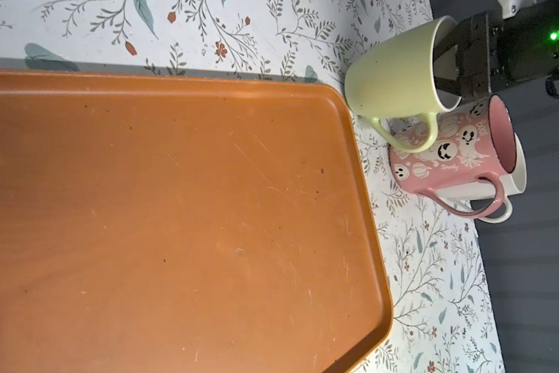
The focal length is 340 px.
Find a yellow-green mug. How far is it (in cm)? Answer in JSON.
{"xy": [389, 81], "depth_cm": 35.4}
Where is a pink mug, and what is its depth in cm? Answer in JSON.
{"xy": [470, 153], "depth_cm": 37.6}
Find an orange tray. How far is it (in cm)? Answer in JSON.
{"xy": [138, 225], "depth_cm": 23.2}
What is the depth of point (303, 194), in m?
0.337
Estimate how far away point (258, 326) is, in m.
0.283
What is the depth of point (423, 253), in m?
0.480
